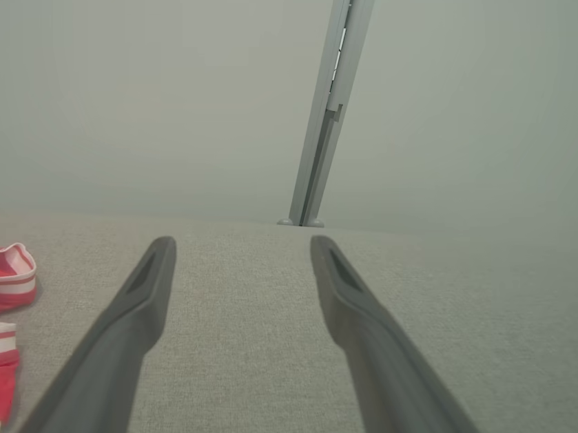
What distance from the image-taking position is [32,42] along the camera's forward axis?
18.13 inches

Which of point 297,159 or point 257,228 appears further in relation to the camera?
point 297,159

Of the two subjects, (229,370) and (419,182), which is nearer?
(229,370)

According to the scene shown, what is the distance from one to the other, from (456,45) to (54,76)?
0.728 m

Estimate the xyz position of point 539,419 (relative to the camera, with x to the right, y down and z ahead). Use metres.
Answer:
(0.171, 0.140, 0.254)

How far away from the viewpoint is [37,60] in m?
0.474

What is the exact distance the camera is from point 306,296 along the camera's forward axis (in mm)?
321

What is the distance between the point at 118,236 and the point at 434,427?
0.372m

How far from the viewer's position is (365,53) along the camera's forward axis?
64.3cm

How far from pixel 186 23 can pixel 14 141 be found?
354mm

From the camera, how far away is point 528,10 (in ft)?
2.194

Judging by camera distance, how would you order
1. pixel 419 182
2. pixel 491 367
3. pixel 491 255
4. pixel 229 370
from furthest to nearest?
pixel 419 182
pixel 491 255
pixel 491 367
pixel 229 370

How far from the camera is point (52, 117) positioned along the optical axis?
1.709ft

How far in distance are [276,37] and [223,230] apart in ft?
1.226

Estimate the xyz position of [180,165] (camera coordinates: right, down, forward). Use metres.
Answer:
(-0.207, -0.096, 0.631)

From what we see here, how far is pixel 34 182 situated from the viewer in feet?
1.829

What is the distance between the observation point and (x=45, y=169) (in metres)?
0.555

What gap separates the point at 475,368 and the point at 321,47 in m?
0.544

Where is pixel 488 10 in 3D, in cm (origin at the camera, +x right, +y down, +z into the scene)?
(37.5, -38.8, 65.4)

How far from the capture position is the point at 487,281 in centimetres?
42.0

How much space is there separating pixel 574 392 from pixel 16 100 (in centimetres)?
76.4

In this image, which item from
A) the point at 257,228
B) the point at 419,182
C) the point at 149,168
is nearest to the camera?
the point at 257,228

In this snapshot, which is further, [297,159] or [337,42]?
[297,159]
